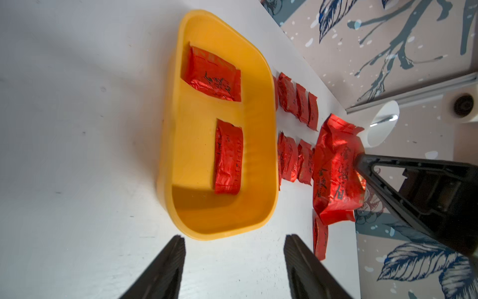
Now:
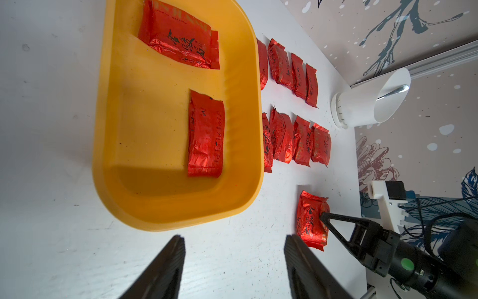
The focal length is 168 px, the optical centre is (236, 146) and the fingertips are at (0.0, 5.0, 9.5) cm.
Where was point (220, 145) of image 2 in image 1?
[239, 167]
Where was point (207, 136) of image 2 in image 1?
[230, 159]
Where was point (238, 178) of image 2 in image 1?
[254, 195]
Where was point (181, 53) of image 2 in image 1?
[213, 90]
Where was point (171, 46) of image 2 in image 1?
[206, 85]
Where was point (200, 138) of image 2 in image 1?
[225, 160]
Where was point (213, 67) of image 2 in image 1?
[236, 100]
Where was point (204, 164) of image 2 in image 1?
[227, 183]
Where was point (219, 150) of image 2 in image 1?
[238, 171]
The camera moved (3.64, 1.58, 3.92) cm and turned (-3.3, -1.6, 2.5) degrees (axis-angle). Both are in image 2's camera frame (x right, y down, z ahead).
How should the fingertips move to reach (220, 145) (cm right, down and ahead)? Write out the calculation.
In image 1: (239, 167)
Lens distortion: small
Corrected for the turn = (239, 167) rotated by (3.3, 1.6, -2.5) degrees = (244, 157)
Disparity in x = 244 - 220 = 24 px
Pixels from centre = 244 - 236 = 8 px
Depth = (focal length * move right - pixels from centre * move ahead) / disparity = (168 * 3.64 - 8 * 3.92) / 24 = (611.52 - 31.36) / 24 = 580.16 / 24 = 24.2 cm
Right of the camera ~ -2.2 cm
Down from the camera ~ 0.0 cm
Offset = (right, down, depth) - fingertips = (-2.2, 0.0, 24.2) - (0.0, 5.0, 9.5) = (-2.2, -5.0, 14.7) cm
If I closed now, would that point be between the fingertips? no
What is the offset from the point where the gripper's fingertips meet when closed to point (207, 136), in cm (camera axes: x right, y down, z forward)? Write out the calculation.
In image 1: (230, 159)
Lens distortion: small
Corrected for the turn = (230, 159) rotated by (3.3, 1.6, -2.5) degrees = (235, 149)
Disparity in x = 235 - 207 = 28 px
Pixels from centre = 235 - 236 = -1 px
Depth = (focal length * move right - pixels from centre * move ahead) / disparity = (168 * 3.64 - (-1) * 3.92) / 28 = (611.52 - (-3.92)) / 28 = 615.44 / 28 = 22.0 cm
Right of the camera = (x - centre x) * depth / focal length = (207 - 236) * 22.0 / 168 = -3.8 cm
Down from the camera = (y - centre y) * depth / focal length = (136 - 146) * 22.0 / 168 = -1.3 cm
Offset = (right, down, depth) - fingertips = (-3.8, -1.3, 22.0) - (0.0, 5.0, 9.5) = (-3.8, -6.3, 12.5) cm
If I closed now, would that point be between the fingertips? no
